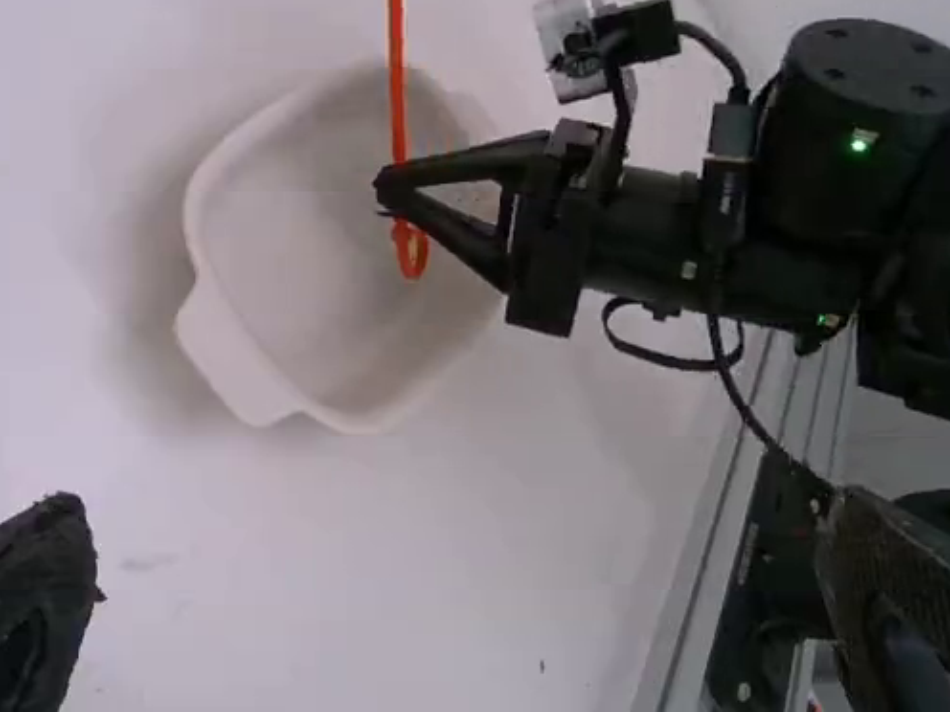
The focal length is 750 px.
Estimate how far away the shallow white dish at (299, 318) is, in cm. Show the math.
Physical size ~ 14.5 cm
Edges: (243, 125), (389, 425)
Apparent size = sqrt((389 - 243)**2 + (425 - 125)**2) = 334 px
Depth = focal length * physical size / apparent size = 750 * 14.5 / 334 = 32.6 cm
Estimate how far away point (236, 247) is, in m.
0.344
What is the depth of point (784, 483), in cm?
56.3
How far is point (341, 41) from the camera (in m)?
0.435
